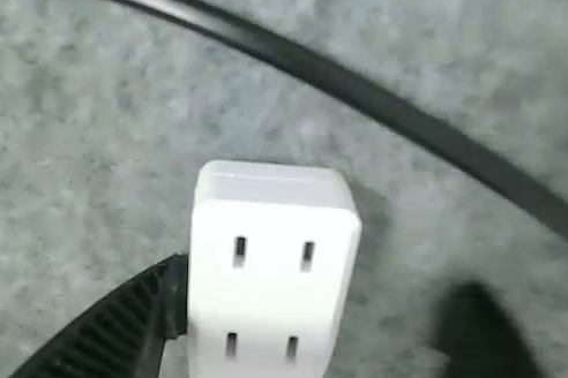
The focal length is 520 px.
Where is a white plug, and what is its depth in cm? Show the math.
Position in the image: (274, 227)
Edge pixels: (189, 280), (347, 290)
Size in pixels = √((347 − 189)² + (290 − 280)²) = 158 px
True size ≈ 3.2 cm
Distance = focal length × true size ÷ size in pixels = 520 × 3.2 ÷ 158 = 10.5 cm
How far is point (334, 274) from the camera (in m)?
0.104
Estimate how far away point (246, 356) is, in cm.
11.3
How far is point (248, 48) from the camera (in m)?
0.095
